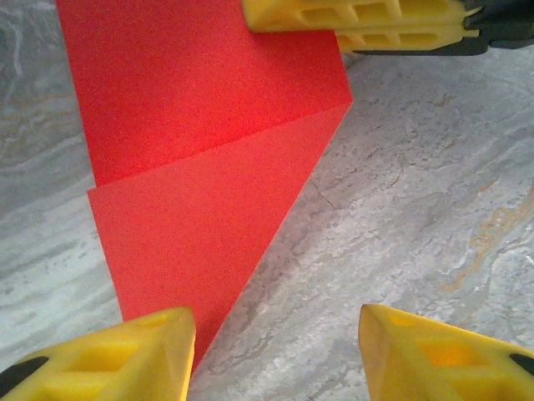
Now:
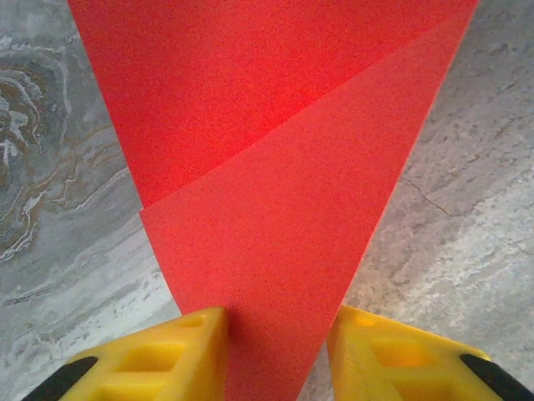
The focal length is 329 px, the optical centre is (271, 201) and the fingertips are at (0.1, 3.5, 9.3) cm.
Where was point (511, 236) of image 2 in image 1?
[370, 226]
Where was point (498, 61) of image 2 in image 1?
[373, 109]
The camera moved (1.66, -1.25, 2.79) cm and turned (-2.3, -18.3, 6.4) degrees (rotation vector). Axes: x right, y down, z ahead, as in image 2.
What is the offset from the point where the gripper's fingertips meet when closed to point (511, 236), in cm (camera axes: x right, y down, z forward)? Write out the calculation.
Same point in image 1: (370, 226)
Lens distortion: small
With the camera's turn undone = (370, 226) rotated by (2.3, 18.3, -6.4) degrees = (503, 196)
Disparity in y = 196 − 236 = -40 px
Pixels from centre = 196 − 201 = -5 px
Depth = (focal length × move down − pixels from centre × move ahead) / disparity = (329 × (-1.25) − (-5) × 2.79) / (-40) = (-411.25 − (-13.95)) / (-40) = -397.3 / (-40) = 9.9 cm
Right of the camera ≈ 7.4 cm
Down from the camera ≈ 1.1 cm
From the fingertips = (right, down, depth) − fingertips = (7.4, 1.1, 9.9) − (0.1, 3.5, 9.3) = (7.3, -2.4, 0.6) cm
If I closed now, would that point be between the fingertips? no
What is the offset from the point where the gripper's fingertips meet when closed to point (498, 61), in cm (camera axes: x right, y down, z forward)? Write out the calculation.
Same point in image 1: (373, 109)
Lens distortion: small
With the camera's turn undone = (373, 109) rotated by (2.3, 18.3, -6.4) degrees = (493, 58)
Disparity in x = 493 − 498 = -5 px, too small to triangulate
Estimated depth ≈ 10.0 cm
Right of the camera = (x − centre x) × depth / focal length = (498 − 271) × 10.0 / 329 = 6.9 cm
Down from the camera = (y − centre y) × depth / focal length = (61 − 201) × 10.0 / 329 = -4.3 cm
From the fingertips = (right, down, depth) − fingertips = (6.9, -4.3, 10.0) − (0.1, 3.5, 9.3) = (6.8, -7.8, 0.7) cm
If I closed now, would that point be between the fingertips? no
